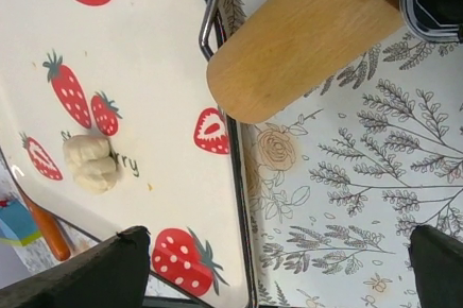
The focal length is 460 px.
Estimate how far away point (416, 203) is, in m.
0.221
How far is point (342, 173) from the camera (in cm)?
24.0
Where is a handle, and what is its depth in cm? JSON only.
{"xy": [329, 13], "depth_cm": 15.7}
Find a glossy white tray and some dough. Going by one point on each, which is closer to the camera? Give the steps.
Glossy white tray: at (73, 23), depth ≈ 32.1 cm
Dough: at (91, 165), depth ≈ 35.8 cm
Depths: 32.1 < 35.8
Closer: glossy white tray
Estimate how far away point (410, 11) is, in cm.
14.2
